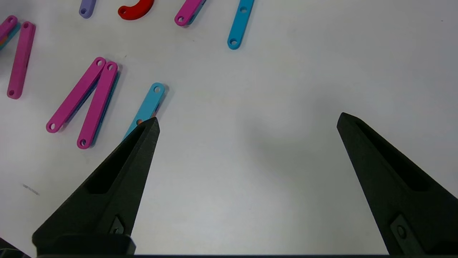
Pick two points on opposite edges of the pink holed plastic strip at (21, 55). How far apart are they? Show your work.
Physical size ≈ 12.8 cm
Endpoints: (13, 98), (29, 21)
Apparent size = √((29 − 13)² + (98 − 21)²) = 79 px
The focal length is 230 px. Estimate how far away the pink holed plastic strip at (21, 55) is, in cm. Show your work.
Depth = focal length × physical size ÷ apparent size = 230 × 12.8 ÷ 79 = 37.3 cm
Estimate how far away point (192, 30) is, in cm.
33.7
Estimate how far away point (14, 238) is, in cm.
31.9
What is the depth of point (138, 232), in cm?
29.3
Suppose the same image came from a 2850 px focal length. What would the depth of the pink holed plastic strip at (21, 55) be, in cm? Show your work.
Depth = focal length × physical size ÷ apparent size = 2850 × 12.8 ÷ 79 = 461.8 cm
